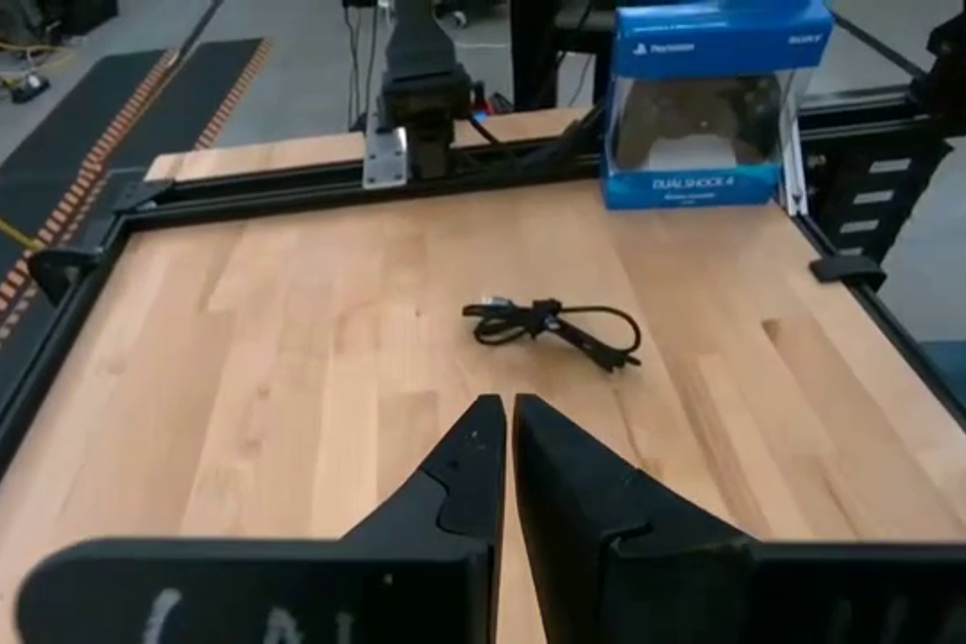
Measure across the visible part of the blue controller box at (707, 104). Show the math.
Actual span ≈ 17.5 cm
Edges: (609, 104), (796, 104)
Apparent span = 796 − 609 = 187 px
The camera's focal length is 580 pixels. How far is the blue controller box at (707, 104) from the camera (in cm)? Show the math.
Depth = focal length × actual span ÷ apparent span = 580 × 17.5 ÷ 187 = 54.3 cm
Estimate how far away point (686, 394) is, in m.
0.449
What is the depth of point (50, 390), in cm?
51.3
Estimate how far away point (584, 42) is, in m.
0.861
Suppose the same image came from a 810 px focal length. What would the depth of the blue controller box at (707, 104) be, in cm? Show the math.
Depth = focal length × actual span ÷ apparent span = 810 × 17.5 ÷ 187 = 75.8 cm
